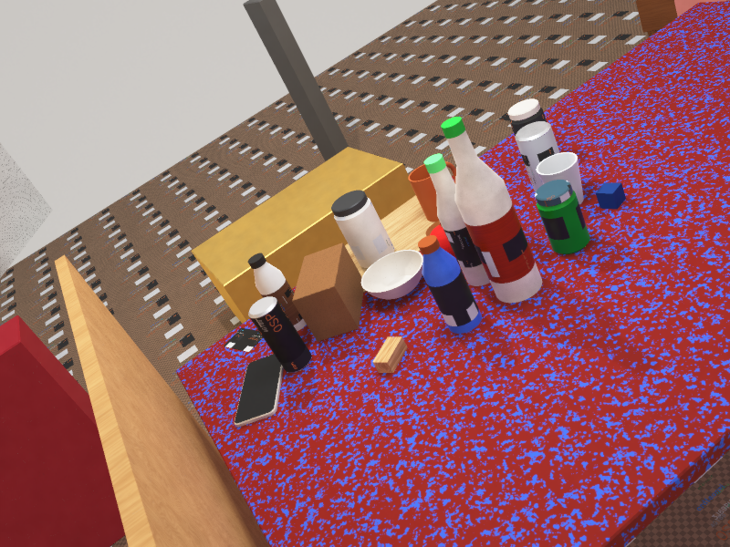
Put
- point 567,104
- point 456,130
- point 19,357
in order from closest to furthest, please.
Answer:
point 456,130 → point 567,104 → point 19,357

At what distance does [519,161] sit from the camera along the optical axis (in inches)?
57.36

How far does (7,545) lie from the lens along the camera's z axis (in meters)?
2.013

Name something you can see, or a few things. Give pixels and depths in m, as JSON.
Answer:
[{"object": "can", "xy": [280, 334], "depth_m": 1.148}, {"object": "block", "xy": [610, 195], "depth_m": 1.158}, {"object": "phone", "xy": [259, 390], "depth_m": 1.182}, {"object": "bowl", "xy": [393, 274], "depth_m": 1.292}]

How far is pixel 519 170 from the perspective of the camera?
1.428 meters

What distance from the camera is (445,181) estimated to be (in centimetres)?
107.8

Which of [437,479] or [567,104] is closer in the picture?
[437,479]

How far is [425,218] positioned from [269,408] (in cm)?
52.9

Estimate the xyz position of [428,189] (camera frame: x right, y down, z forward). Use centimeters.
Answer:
(12.3, -16.4, 135.9)

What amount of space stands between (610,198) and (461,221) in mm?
269

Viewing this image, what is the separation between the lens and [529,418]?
88.5 cm

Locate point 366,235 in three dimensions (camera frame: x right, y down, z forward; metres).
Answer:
(0.003, -0.071, 1.316)

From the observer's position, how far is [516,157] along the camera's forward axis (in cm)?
147.9

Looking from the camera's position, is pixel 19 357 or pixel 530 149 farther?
pixel 19 357

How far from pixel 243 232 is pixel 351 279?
1610mm

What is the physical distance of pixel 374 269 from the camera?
4.231 feet

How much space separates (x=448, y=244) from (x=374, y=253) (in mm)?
176

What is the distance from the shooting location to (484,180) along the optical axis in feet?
3.248
